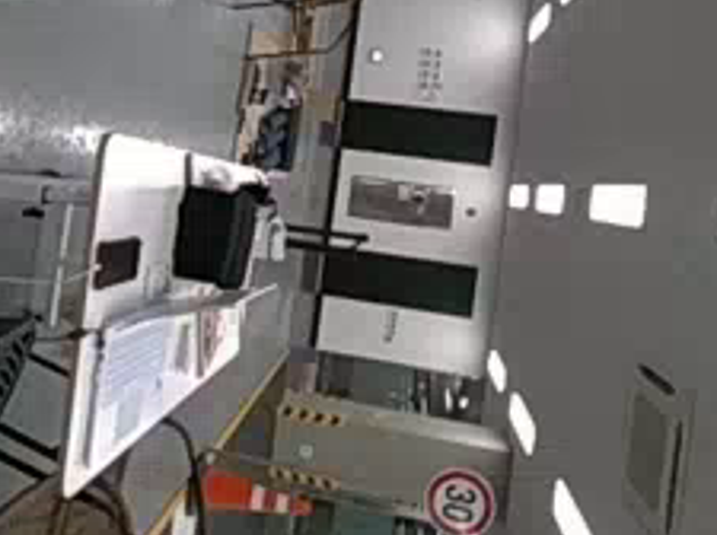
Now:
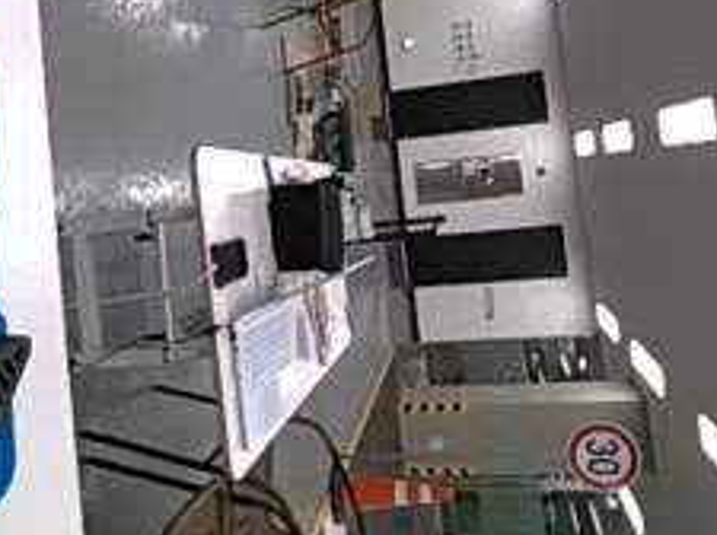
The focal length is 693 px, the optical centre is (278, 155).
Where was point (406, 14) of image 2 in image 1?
[381, 28]
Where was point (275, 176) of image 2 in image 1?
[195, 176]
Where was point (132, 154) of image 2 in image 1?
[60, 107]
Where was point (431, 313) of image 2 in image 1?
[333, 324]
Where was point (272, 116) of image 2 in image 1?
[223, 98]
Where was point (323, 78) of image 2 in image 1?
[283, 72]
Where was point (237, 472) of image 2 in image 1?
[70, 491]
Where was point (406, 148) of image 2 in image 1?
[349, 158]
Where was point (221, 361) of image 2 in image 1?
[81, 368]
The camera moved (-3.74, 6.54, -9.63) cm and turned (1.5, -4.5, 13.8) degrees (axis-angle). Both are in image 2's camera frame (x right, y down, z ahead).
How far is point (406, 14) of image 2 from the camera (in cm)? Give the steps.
Same point in image 1: (381, 28)
Lens distortion: small
Without the rotation = (381, 28) rotated by (-1.5, 4.5, -13.8) degrees = (405, 17)
Shift in y = 17 - 14 = 3 px, too small to triangulate
Depth ≈ 765.7 cm
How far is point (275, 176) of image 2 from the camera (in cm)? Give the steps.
Same point in image 1: (195, 176)
Lens distortion: small
Without the rotation = (195, 176) rotated by (-1.5, 4.5, -13.8) degrees = (259, 206)
Shift in y = 206 - 176 = 30 px
Pixels from centre = 206 - 155 = 51 px
Depth = (focal length × move down - pixels from centre × move ahead) / shift = (693 × 6.54 - 51 × (-9.63)) / 30 = (4532.22 - (-491.13)) / 30 = 5023.35 / 30 = 167.4 cm
